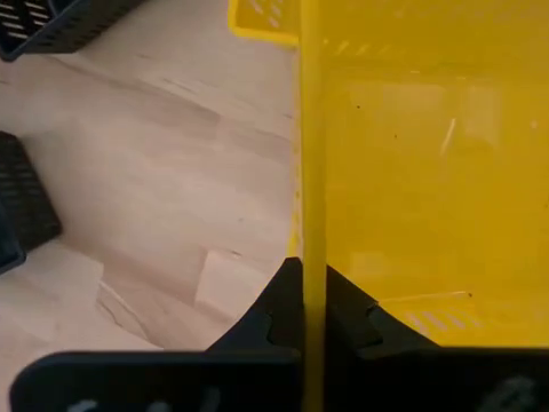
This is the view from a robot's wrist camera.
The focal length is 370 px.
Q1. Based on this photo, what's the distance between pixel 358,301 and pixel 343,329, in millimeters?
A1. roughly 11 mm

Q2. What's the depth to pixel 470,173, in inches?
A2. The depth is 8.4 in.

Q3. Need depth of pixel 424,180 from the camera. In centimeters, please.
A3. Depth: 21.5 cm.

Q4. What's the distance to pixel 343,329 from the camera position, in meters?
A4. 0.066 m.

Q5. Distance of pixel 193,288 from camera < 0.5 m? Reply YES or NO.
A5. YES

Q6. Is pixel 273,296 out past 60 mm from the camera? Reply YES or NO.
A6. YES

